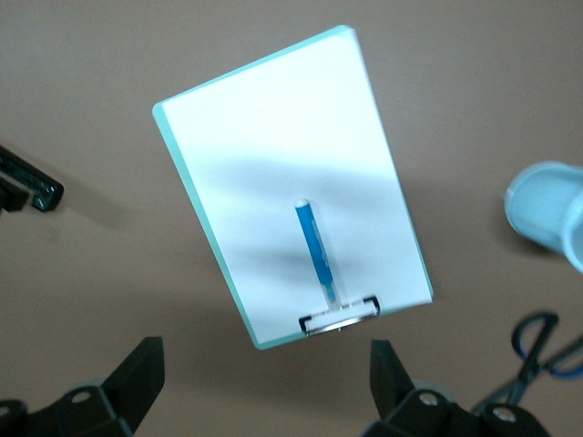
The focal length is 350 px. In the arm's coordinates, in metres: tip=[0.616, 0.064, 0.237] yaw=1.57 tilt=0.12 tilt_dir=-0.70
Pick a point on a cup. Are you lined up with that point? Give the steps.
Cup: at (543, 200)
Where the gripper would land: (297, 230)
Error right in the image: about 0.225 m
Error up in the image: about 0.043 m
Image right, in the arm's axes = (cos(yaw), sin(yaw)) = (cos(1.57), sin(1.57)) = (0.001, 1.000)
Image up, in the arm's axes = (-sin(yaw), cos(yaw)) = (-1.000, 0.001)
Move = error right * image right + error up * image up = 0.225 * (0.001, 1.000) + 0.043 * (-1.000, 0.001) = (-0.043, 0.225) m
Target = tip + move = (0.616, 0.064) + (-0.043, 0.225) = (0.573, 0.289) m
Distance to move = sqrt((-0.043)^2 + 0.225^2) = 0.229 m
Lined up (within 0.02 m)? 0.229 >= 0.02, so no
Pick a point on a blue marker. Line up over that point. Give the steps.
Blue marker: at (302, 207)
Where the gripper would land: (297, 230)
Error right in the image: about 0.006 m
Error up in the image: about 0.028 m
Image right, in the arm's axes = (cos(yaw), sin(yaw)) = (cos(1.57), sin(1.57)) = (0.001, 1.000)
Image up, in the arm's axes = (-sin(yaw), cos(yaw)) = (-1.000, 0.001)
Move = error right * image right + error up * image up = 0.006 * (0.001, 1.000) + 0.028 * (-1.000, 0.001) = (-0.028, 0.006) m
Target = tip + move = (0.616, 0.064) + (-0.028, 0.006) = (0.588, 0.070) m
Distance to move = sqrt((-0.028)^2 + 0.006^2) = 0.029 m
Lined up before moving (within 0.02 m)? 0.029 >= 0.02, so no
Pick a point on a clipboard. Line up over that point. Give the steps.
Clipboard: at (284, 129)
Where the gripper would land: (297, 230)
Error right in the image: about -0.013 m
Error up in the image: about 0.109 m
Image right, in the arm's axes = (cos(yaw), sin(yaw)) = (cos(1.57), sin(1.57)) = (0.001, 1.000)
Image up, in the arm's axes = (-sin(yaw), cos(yaw)) = (-1.000, 0.001)
Move = error right * image right + error up * image up = -0.013 * (0.001, 1.000) + 0.109 * (-1.000, 0.001) = (-0.109, -0.013) m
Target = tip + move = (0.616, 0.064) + (-0.109, -0.013) = (0.507, 0.051) m
Distance to move = sqrt((-0.109)^2 + (-0.013)^2) = 0.110 m
Lined up before moving (within 0.02 m)? 0.110 >= 0.02, so no
